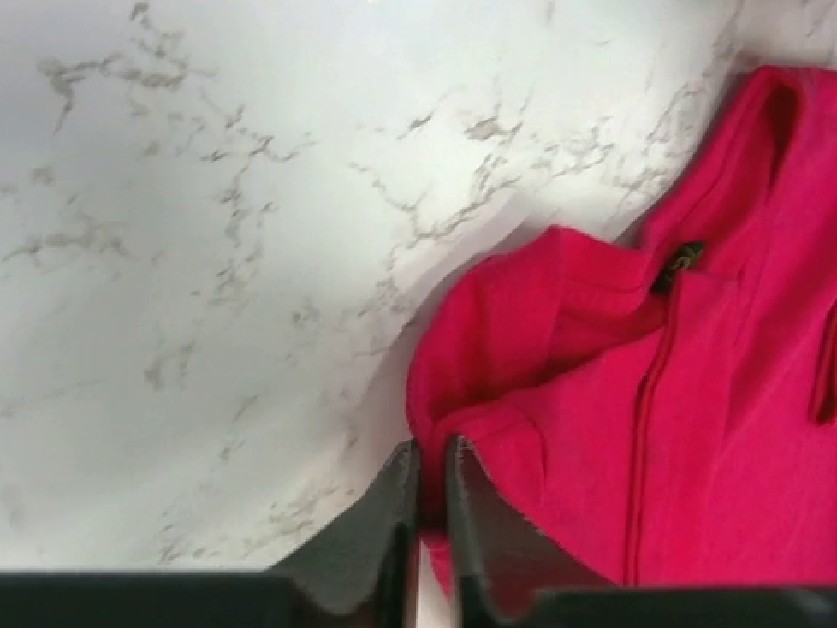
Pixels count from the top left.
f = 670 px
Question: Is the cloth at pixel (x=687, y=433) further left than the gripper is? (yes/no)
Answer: No.

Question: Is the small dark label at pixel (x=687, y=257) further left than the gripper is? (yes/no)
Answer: No.

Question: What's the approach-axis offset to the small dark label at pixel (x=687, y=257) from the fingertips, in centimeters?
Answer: 9.7 centimeters.

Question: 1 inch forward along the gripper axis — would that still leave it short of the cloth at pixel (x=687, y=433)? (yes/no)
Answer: Yes.

